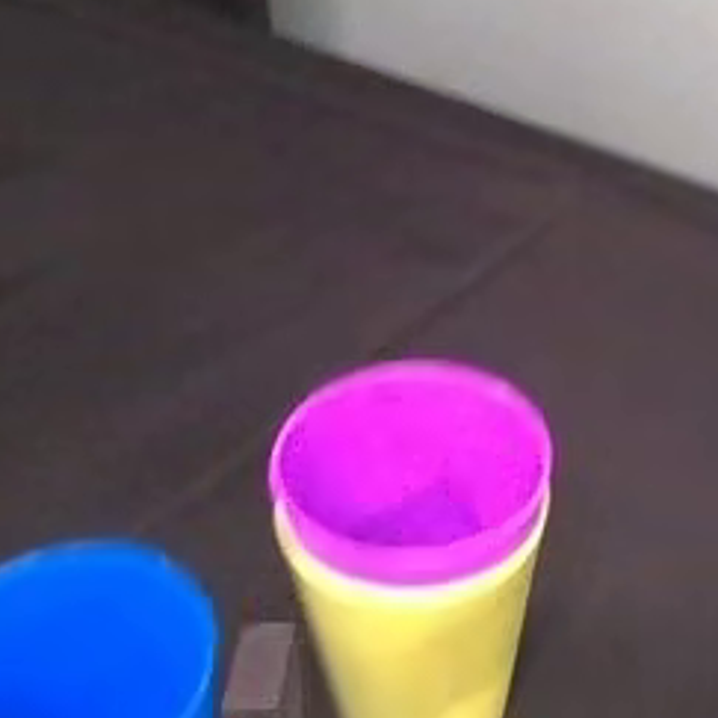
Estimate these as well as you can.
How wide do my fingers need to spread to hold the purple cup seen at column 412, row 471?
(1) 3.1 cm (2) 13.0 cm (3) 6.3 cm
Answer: 3
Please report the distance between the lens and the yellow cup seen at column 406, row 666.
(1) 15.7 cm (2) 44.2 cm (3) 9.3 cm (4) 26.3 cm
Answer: 4
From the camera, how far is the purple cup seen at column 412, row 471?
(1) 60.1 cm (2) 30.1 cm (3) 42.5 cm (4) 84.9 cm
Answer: 2
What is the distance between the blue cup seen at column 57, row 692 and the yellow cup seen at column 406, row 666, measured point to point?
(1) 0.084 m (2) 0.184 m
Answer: 1
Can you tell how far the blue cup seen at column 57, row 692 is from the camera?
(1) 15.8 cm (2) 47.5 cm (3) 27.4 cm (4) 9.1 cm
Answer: 3
